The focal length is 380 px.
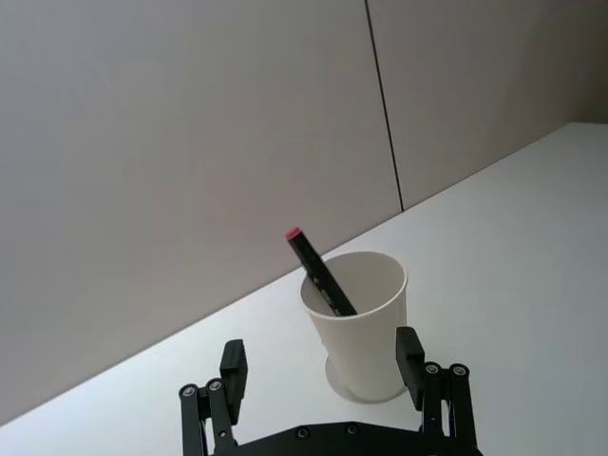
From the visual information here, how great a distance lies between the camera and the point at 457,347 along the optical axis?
352 millimetres

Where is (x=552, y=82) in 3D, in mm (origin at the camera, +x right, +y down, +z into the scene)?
(430, -245, 647)

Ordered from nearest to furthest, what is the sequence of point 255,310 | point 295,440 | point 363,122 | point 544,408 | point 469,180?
point 295,440 → point 544,408 → point 255,310 → point 363,122 → point 469,180

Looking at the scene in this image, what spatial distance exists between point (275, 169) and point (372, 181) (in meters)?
0.158

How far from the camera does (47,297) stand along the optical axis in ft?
1.343

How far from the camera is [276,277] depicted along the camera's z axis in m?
0.538

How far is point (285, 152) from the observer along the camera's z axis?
485 mm

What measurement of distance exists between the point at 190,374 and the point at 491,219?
43.7 centimetres

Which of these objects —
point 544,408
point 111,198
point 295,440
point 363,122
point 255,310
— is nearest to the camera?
point 295,440

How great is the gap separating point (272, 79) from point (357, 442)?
0.413 metres

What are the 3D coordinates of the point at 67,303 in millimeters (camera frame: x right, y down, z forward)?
(-270, 92, 421)

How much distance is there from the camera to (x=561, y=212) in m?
0.494

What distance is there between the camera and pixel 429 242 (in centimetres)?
51.0

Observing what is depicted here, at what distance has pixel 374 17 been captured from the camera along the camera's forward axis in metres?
0.479

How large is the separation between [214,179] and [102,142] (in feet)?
0.412

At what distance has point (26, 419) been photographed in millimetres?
417

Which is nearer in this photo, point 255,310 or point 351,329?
point 351,329

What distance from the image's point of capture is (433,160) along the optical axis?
0.601m

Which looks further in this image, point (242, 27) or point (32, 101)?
point (242, 27)

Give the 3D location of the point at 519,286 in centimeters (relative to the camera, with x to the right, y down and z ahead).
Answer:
(23.0, 6.9, 40.0)

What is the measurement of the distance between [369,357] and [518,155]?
0.549m

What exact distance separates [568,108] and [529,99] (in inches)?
4.33
